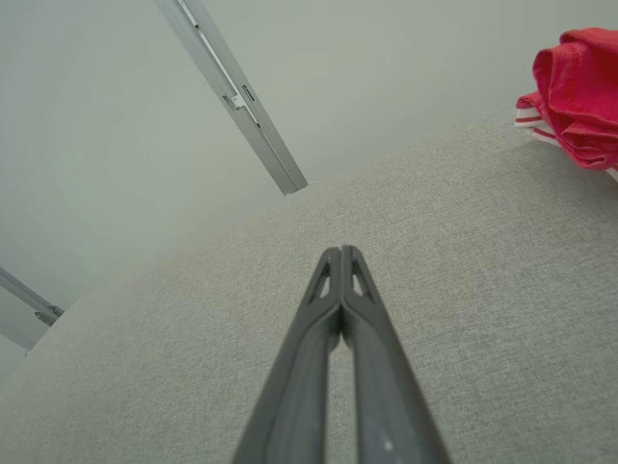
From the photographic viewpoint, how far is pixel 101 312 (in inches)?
18.98

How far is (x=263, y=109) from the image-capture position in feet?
2.313

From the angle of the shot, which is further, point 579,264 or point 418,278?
point 418,278

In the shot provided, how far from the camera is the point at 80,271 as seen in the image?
3.467ft

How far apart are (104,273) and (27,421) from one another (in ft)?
2.537

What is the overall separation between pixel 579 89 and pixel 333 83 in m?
0.528

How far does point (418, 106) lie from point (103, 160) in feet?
2.495

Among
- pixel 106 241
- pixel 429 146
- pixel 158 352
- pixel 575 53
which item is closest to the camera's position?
pixel 575 53

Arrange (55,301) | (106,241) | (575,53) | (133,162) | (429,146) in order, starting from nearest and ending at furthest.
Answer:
(575,53) → (429,146) → (133,162) → (106,241) → (55,301)

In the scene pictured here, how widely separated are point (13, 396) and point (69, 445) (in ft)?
0.778

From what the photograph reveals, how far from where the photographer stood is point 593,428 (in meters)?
0.127

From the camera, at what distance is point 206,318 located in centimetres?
32.1

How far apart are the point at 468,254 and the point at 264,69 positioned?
0.595 meters

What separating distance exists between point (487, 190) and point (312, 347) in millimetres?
248

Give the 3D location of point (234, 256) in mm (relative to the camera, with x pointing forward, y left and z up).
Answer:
(392, 89, -30)

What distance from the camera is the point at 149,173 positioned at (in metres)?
0.822

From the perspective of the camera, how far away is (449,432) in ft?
0.504

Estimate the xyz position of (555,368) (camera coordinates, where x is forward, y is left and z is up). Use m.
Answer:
(0.148, -0.123, -0.068)

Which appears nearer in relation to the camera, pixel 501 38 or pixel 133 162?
pixel 501 38

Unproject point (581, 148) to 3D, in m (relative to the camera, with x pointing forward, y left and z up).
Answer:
(0.187, -0.173, 0.053)

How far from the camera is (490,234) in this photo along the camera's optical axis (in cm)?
22.4

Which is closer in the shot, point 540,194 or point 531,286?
point 531,286

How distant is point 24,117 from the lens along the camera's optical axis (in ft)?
2.486
